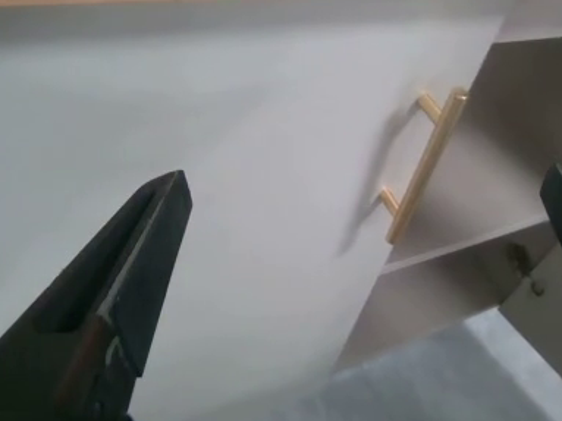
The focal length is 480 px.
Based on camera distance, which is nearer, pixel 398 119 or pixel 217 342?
pixel 398 119

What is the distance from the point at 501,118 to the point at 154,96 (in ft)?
2.415

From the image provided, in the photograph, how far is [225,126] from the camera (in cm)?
25.0

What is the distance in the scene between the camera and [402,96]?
0.283 m

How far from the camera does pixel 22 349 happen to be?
0.081m

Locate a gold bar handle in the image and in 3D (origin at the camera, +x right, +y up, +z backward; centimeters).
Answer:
(420, 172), at (10.6, 2.9, -35.3)

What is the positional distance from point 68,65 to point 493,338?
3.271 feet

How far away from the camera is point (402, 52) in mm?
254

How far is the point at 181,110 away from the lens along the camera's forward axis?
0.763 feet

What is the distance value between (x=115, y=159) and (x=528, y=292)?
2.585 feet

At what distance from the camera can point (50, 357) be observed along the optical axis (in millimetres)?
79

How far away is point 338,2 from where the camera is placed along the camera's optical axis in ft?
0.705

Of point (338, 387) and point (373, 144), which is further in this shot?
point (338, 387)

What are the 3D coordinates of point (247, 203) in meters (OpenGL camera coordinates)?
(-0.021, 0.005, -0.308)

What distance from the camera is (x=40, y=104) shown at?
204 mm

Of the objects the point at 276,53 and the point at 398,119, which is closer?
the point at 276,53

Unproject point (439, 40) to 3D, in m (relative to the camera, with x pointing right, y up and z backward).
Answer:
(0.088, 0.095, -0.257)

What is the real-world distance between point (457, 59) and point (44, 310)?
26.0 cm
